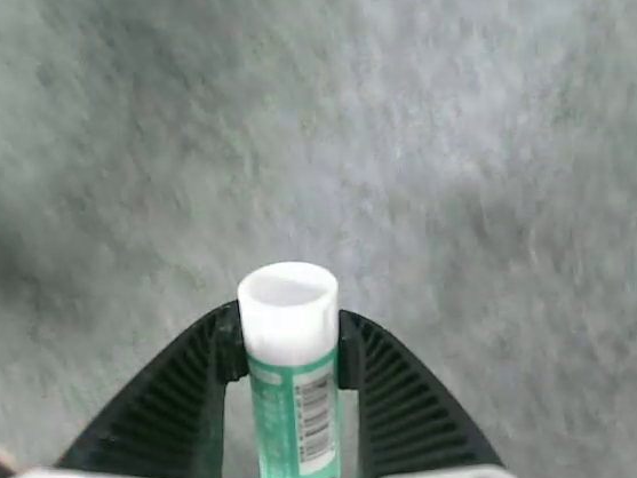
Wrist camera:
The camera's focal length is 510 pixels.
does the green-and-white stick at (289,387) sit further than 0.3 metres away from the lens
no

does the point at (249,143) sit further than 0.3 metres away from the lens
no

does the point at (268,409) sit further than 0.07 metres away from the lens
yes

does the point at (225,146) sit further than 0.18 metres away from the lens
yes

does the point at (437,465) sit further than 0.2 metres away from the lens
no

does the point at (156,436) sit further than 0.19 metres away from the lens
no

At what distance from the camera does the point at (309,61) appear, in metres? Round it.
0.25 metres

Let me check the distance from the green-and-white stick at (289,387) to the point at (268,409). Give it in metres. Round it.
0.01 metres

